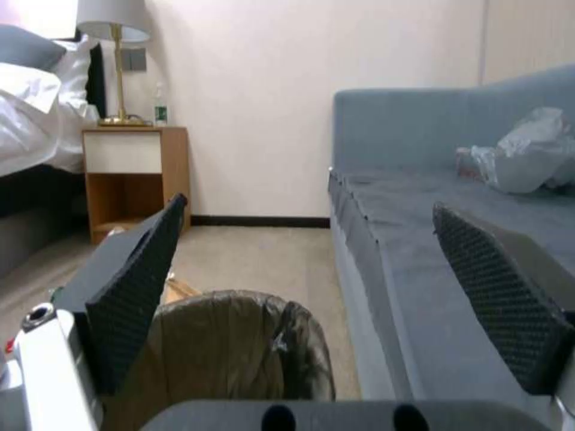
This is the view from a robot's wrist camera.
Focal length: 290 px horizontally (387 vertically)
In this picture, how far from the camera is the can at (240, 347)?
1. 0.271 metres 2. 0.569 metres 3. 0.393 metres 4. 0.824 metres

3

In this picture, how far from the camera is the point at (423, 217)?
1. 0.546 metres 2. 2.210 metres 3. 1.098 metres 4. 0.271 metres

1

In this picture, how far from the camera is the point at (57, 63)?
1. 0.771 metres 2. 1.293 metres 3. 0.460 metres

2

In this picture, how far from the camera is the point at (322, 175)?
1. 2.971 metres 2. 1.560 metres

2

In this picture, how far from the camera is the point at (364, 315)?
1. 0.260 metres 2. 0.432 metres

2

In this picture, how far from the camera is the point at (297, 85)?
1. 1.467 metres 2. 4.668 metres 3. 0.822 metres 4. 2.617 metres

1

